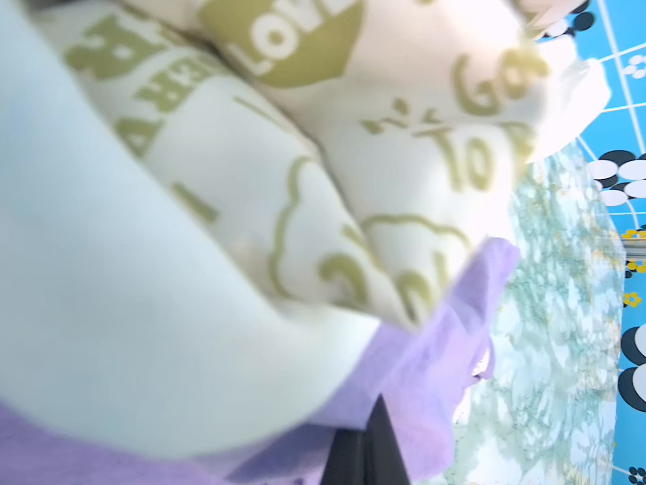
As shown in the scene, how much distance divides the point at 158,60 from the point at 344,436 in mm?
81

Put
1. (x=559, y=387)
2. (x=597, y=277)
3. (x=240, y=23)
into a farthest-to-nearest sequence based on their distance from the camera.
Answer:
(x=597, y=277) → (x=559, y=387) → (x=240, y=23)

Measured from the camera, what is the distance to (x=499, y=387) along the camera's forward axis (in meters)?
0.325

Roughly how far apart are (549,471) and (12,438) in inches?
20.00

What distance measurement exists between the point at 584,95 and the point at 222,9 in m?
0.297

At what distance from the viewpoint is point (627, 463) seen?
1.934 ft

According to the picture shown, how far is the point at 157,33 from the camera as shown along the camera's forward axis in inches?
2.57

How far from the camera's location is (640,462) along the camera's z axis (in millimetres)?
578

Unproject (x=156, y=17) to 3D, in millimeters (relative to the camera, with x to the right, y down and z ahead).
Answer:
(-32, -41, 67)

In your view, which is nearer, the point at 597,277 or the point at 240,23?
the point at 240,23

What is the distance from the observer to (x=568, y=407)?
0.437 meters

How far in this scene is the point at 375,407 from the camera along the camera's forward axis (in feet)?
0.282

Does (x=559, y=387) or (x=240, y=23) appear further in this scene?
(x=559, y=387)

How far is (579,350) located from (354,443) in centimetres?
55.9

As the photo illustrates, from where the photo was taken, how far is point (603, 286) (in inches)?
21.77

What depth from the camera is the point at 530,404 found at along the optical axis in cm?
36.7

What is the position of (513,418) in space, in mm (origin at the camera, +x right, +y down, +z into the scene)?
(202, 172, 340)

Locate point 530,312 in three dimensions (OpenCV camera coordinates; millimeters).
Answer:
(244, 76, 369)

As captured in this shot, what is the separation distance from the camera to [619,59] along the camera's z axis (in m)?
0.398

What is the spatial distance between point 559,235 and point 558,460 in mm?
273

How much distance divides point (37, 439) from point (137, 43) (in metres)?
0.133

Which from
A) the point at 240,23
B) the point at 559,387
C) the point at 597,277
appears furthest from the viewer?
the point at 597,277
